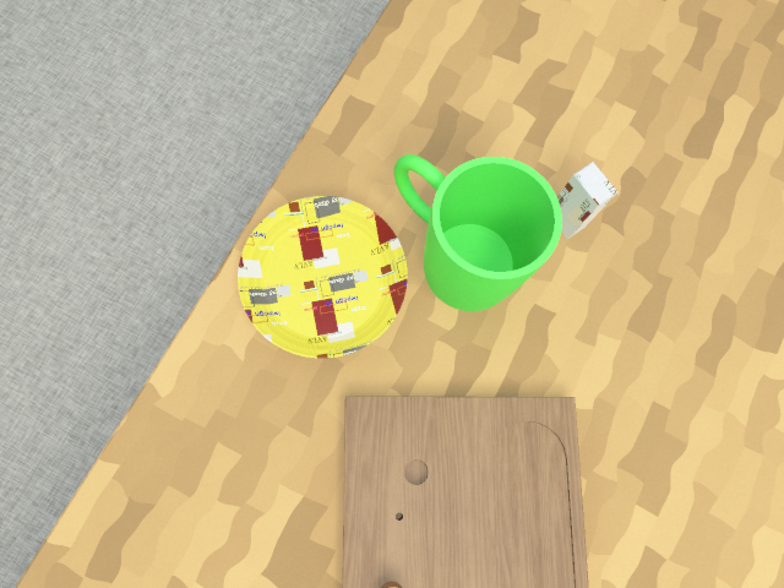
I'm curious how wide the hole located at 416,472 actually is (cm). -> 1.6 cm
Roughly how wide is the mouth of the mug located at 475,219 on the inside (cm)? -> 6.8 cm
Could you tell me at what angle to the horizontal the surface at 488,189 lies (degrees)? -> 88 deg
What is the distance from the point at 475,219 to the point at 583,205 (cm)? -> 7.7 cm
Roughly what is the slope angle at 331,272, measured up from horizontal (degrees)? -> 0 deg
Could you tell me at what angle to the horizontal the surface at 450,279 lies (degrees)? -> 88 deg
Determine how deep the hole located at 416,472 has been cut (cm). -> 0.8 cm
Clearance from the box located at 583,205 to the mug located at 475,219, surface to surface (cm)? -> 3.5 cm
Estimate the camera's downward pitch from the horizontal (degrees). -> 75 deg
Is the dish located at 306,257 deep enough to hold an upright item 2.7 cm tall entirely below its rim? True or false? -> false
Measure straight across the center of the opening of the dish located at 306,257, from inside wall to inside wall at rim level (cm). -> 11.6 cm
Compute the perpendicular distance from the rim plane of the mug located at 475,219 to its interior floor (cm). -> 9.4 cm
